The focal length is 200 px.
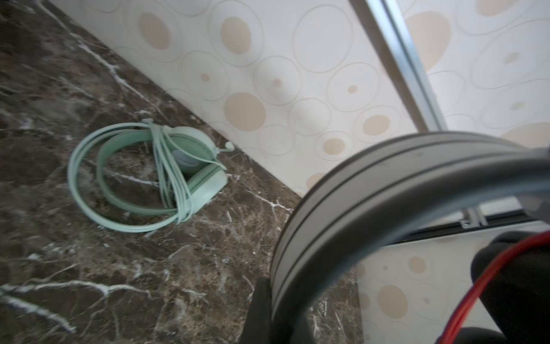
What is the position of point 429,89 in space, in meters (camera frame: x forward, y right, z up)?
(0.365, 0.279, 0.140)

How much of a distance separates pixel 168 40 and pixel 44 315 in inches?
17.14

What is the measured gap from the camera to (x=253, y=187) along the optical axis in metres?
0.564

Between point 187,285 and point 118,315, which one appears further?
point 187,285

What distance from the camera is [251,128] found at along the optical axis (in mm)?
533

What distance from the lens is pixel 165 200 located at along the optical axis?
37.8 centimetres

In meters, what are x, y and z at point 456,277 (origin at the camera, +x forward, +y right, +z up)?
(0.664, 0.602, -0.327)

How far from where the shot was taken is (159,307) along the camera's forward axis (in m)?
0.316

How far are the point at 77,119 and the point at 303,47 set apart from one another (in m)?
0.401

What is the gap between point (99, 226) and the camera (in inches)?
11.79

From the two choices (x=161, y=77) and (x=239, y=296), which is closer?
(x=239, y=296)

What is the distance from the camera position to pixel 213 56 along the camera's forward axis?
0.408 meters

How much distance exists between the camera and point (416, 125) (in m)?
0.461

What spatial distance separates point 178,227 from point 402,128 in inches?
20.86

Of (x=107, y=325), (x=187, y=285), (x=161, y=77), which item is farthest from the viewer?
(x=161, y=77)

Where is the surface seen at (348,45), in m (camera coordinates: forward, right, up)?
(0.364, 0.132, 0.212)

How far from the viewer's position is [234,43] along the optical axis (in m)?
0.385

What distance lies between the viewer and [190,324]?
1.109 ft

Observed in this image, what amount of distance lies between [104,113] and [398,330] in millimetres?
1019

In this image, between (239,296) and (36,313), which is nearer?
(36,313)

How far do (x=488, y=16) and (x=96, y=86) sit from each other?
2.143 ft

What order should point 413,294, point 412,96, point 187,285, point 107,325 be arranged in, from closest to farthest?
point 107,325 < point 187,285 < point 412,96 < point 413,294

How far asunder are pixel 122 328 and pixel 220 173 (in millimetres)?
252
